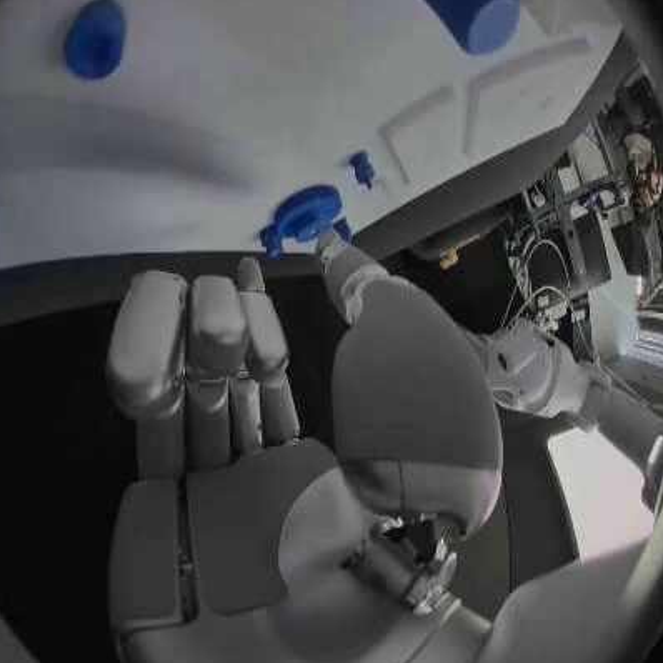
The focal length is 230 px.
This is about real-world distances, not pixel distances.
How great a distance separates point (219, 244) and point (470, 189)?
0.388m

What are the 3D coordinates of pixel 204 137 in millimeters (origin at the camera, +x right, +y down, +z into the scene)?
(-54, -69, 74)

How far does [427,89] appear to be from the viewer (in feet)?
0.294

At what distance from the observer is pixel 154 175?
0.076m

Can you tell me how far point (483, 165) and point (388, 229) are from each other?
189 mm

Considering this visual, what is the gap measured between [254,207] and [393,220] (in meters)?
0.268

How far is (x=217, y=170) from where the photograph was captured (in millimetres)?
98

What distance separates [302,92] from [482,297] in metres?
2.850

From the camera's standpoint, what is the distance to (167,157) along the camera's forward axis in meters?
0.072

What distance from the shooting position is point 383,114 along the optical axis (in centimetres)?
10.4

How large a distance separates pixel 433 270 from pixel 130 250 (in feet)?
9.395

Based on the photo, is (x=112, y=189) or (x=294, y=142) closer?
(x=112, y=189)

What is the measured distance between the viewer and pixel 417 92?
0.091 metres

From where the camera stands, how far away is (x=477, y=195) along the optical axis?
370 mm

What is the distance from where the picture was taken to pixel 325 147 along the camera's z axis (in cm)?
11.8

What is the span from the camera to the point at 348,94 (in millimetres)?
84

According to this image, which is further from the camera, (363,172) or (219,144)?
(363,172)

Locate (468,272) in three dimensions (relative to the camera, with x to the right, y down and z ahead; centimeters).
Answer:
(161.4, -52.0, 236.4)

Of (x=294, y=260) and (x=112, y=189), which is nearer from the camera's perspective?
(x=112, y=189)

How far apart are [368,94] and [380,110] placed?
0.017 m

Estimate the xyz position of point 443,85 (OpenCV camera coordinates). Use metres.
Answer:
(0.068, -0.107, 0.089)

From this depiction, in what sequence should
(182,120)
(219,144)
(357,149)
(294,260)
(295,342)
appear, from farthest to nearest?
(295,342), (294,260), (357,149), (219,144), (182,120)

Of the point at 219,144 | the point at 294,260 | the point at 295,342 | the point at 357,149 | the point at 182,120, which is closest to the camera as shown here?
the point at 182,120
